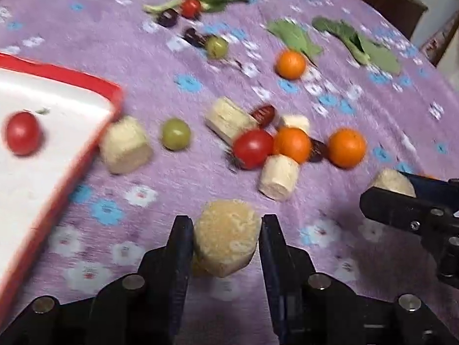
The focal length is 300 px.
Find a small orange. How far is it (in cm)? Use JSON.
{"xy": [344, 144], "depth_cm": 24.5}
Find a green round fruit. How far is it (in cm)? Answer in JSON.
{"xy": [175, 133], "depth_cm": 22.5}
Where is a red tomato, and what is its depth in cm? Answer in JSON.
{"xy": [22, 128], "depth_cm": 17.9}
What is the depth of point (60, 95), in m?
0.24
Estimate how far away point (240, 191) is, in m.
0.22
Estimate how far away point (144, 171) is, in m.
0.22
